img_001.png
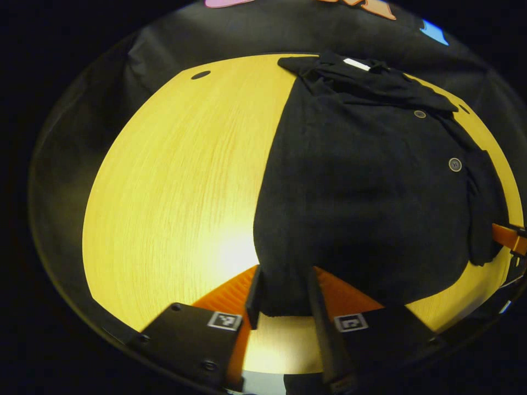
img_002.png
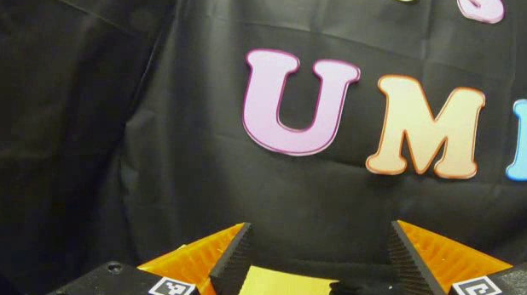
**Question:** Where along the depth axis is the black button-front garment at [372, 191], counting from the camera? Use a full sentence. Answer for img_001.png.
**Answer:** The black button-front garment at [372, 191] sits 134 mm from the camera.

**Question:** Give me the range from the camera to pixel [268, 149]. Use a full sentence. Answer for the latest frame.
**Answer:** Seen from the camera, pixel [268, 149] lies at a depth of 711 mm.

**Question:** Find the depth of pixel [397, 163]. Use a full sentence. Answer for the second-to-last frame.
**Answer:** The distance from the camera to pixel [397, 163] is 136 mm.

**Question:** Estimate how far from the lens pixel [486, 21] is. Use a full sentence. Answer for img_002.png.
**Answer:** The camera depth at pixel [486, 21] is 530 mm.

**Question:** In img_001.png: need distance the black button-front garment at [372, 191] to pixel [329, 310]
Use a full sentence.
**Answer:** From the black button-front garment at [372, 191] to pixel [329, 310] it is 118 mm.

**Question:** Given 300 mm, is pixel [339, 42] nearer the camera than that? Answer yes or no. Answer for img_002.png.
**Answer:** no

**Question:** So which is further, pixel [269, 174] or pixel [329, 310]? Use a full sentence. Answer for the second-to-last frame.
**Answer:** Of the two, pixel [269, 174] and pixel [329, 310], the farther is pixel [269, 174].

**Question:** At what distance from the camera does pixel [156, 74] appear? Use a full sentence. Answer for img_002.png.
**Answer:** The distance from the camera to pixel [156, 74] comes out to 773 mm.

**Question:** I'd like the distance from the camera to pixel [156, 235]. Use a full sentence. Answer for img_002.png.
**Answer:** The z-distance from the camera to pixel [156, 235] is 838 mm.

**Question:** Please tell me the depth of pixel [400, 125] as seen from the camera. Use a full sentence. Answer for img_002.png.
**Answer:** Pixel [400, 125] has a depth from the camera of 625 mm.

